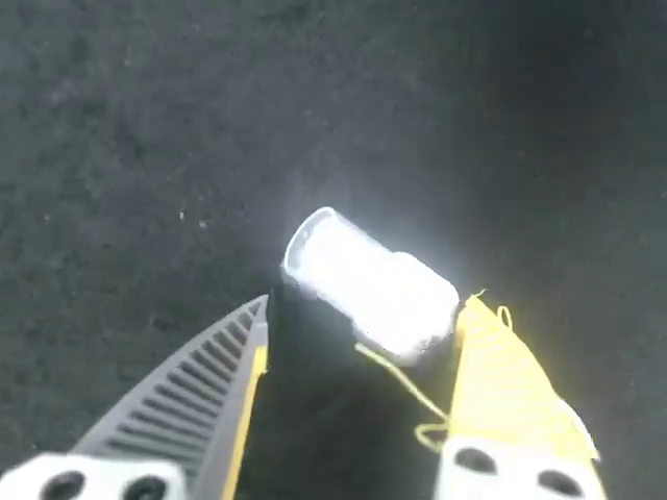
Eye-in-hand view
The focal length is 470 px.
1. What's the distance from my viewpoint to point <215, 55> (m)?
0.117 meters
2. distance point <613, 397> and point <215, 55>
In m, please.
0.181 meters
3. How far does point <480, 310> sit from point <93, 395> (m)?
0.112 meters
